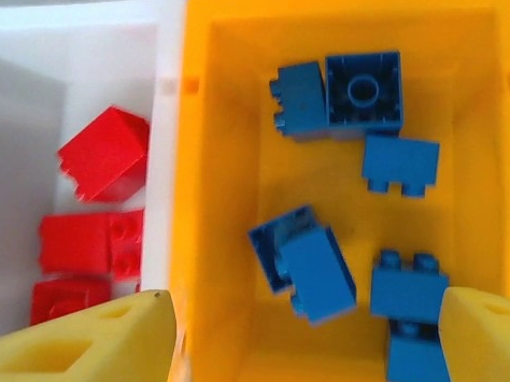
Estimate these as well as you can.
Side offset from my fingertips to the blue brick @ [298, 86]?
left by 0.1 inches

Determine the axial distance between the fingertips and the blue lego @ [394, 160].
3.7 inches

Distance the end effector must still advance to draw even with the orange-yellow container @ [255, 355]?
2.9 inches

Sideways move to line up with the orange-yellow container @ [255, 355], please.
left by 0.9 inches

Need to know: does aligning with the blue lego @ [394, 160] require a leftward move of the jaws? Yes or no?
no

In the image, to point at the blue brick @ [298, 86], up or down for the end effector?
up

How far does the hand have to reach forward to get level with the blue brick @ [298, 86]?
4.5 inches

